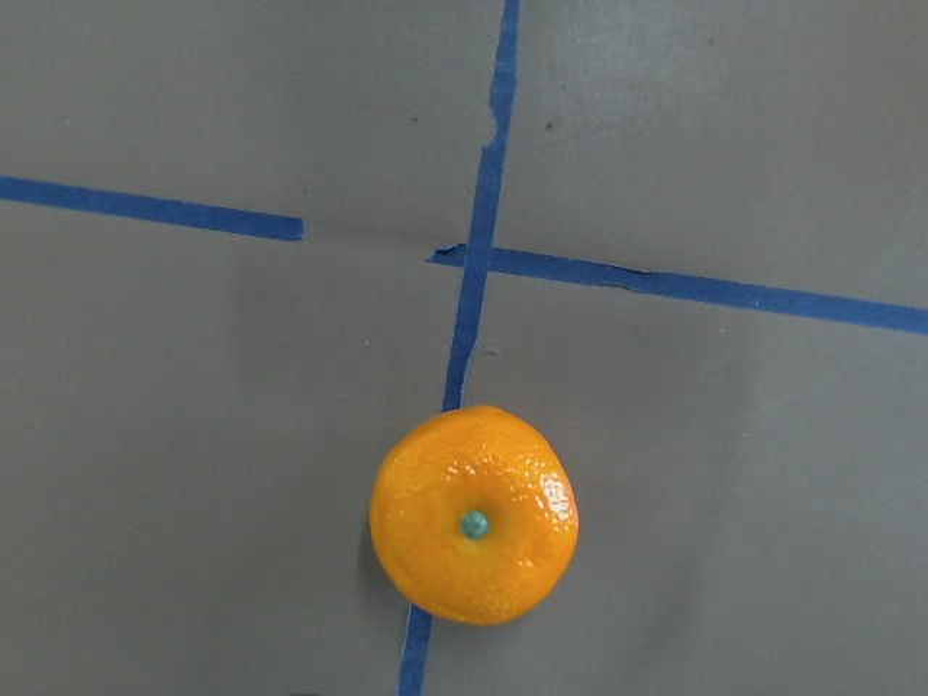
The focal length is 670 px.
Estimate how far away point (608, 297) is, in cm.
27.0
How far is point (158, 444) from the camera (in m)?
0.27
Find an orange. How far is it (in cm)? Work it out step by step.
Position in the image: (474, 522)
Opposite edges: (425, 422), (521, 614)
Size in pixels = √((521 − 425)² + (614 − 422)²) = 215 px
Physical size ≈ 7.1 cm
Distance from the camera = focal length × physical size ÷ size in pixels = 670 × 7.1 ÷ 215 = 22.1 cm
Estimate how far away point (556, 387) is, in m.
0.27
